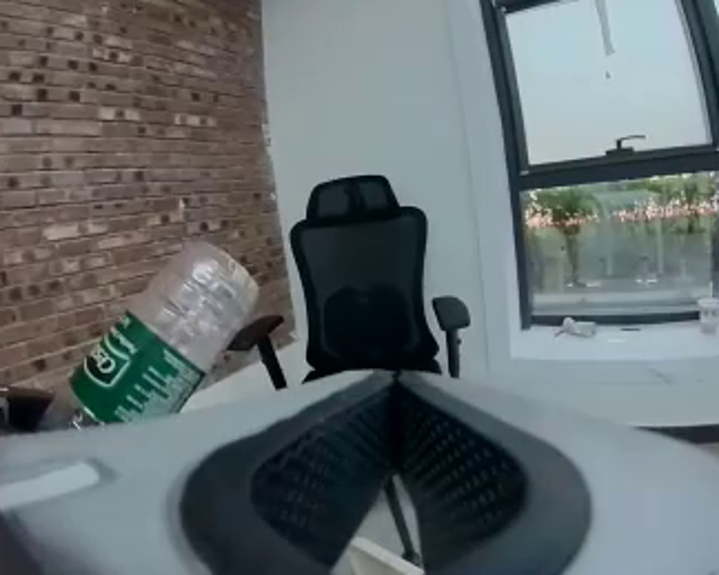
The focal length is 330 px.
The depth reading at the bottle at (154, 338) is 0.175 metres.
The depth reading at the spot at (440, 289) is 1.292 metres.
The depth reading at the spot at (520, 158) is 1.212 metres.
